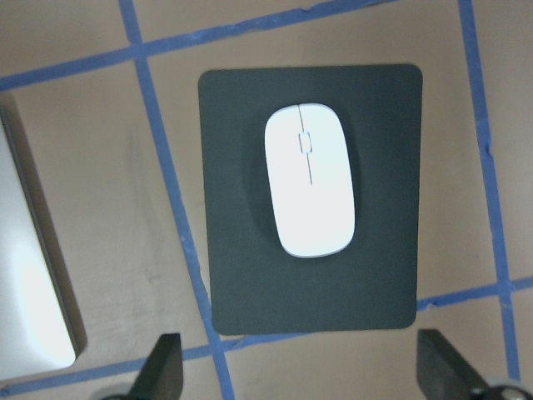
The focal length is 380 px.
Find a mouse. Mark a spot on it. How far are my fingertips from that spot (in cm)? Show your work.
Where the fingertips would meet: at (297, 342), depth ≈ 16.0 cm
Mouse: at (306, 152), depth ≈ 26.8 cm
Forward = object depth - fingertip depth = 26.8 - 16.0 = 10.8 cm
Right of the fingertips ≈ 1.3 cm
Down from the fingertips ≈ -9.2 cm
Straight-line distance = √(forward² + right² + down²) = √(10.8² + 1.3² + (-9.2)²) = 14.2 cm
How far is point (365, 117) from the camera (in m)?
0.287
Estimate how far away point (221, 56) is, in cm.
27.9
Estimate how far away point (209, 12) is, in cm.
27.4
